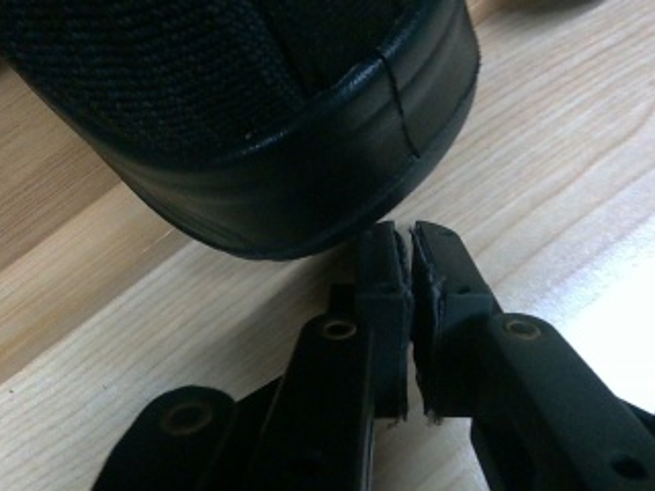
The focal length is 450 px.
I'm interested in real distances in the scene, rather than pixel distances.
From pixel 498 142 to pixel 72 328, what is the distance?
12.2cm

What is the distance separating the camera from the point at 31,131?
13.1 centimetres

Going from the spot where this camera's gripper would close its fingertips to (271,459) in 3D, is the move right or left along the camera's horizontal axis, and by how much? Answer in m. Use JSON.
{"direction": "left", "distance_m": 0.025}

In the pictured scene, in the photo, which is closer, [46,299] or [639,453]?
[639,453]

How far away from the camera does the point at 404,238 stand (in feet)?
0.342

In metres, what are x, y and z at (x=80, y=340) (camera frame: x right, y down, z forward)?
(-0.065, 0.025, 0.123)

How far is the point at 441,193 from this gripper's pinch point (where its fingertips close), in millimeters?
24

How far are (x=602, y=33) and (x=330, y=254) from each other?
95 millimetres

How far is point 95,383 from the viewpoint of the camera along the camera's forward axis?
0.120 metres

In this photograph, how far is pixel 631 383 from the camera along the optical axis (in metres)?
0.097

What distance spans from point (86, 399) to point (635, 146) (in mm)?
156

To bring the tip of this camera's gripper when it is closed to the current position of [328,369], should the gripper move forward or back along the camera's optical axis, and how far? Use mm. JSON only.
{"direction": "back", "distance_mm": 48}

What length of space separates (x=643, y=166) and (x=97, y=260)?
0.139 metres

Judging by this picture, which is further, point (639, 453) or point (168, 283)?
point (168, 283)

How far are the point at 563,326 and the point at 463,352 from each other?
4.2cm

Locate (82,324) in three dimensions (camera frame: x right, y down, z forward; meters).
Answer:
(-0.065, 0.021, 0.123)

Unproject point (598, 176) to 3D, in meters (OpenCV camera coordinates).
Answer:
(0.069, -0.017, 0.107)

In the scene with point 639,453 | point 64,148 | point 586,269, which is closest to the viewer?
point 639,453

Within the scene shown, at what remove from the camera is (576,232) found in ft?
0.347

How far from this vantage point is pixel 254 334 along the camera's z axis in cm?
11.5

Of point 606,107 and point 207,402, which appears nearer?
point 207,402

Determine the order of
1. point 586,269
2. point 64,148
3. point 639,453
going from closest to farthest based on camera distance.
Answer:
point 639,453 → point 586,269 → point 64,148

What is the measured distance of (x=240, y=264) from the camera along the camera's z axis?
119 mm

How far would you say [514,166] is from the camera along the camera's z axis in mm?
112

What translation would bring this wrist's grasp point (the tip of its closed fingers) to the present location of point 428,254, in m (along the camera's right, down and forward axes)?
(0.001, -0.006, -0.027)

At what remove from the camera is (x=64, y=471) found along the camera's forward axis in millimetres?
117

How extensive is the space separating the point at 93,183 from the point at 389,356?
9.6 cm
